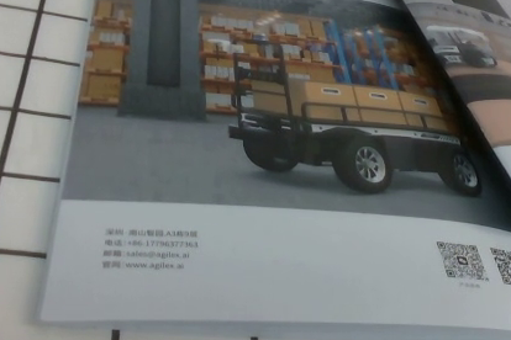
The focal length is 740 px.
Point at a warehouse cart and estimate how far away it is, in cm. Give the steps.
Location: (288, 129)
Edge pixels: (233, 99), (466, 153)
Size in the image = sqrt((466 - 233)**2 + (153 - 99)**2) = 239 px
Real size ~ 11.7 cm
Distance = focal length * real size / size in the image = 740 * 11.7 / 239 = 36.2 cm
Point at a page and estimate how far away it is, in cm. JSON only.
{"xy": [274, 175], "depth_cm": 32.1}
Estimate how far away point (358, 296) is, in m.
0.283
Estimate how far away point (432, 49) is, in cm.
40.5
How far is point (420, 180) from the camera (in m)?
0.340
